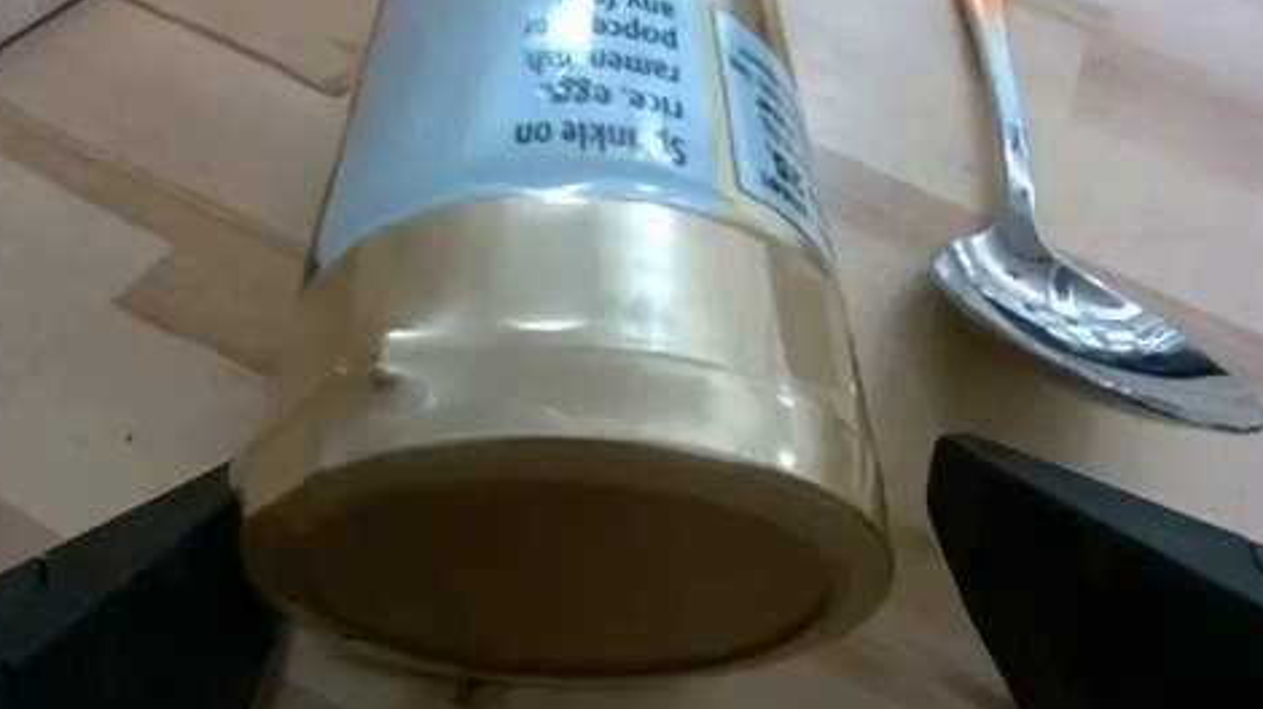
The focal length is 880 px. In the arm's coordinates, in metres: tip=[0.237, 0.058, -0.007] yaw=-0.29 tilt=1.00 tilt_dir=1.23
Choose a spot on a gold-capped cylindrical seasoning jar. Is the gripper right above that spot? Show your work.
Gold-capped cylindrical seasoning jar: pixel (576, 264)
Spot straight below the gripper: (641, 493)
Offset right in the image ~ -0.013 m
Offset up in the image ~ -0.002 m
Image right, in the arm's axes = (cos(yaw), sin(yaw)) = (cos(-0.29), sin(-0.29)) = (0.958, -0.286)
Image up, in the arm's axes = (-sin(yaw), cos(yaw)) = (0.286, 0.958)
Move = offset right * image right + offset up * image up = -0.013 * (0.958, -0.286) + (-0.002) * (0.286, 0.958) = (-0.013, 0.002) m
Target = tip + move = (0.237, 0.058) + (-0.013, 0.002) = (0.224, 0.060) m
Length of the move = sqrt((-0.013)**2 + 0.002**2) = 0.013 m
Lined up (within 0.02 m)? 0.013 < 0.02, so yes
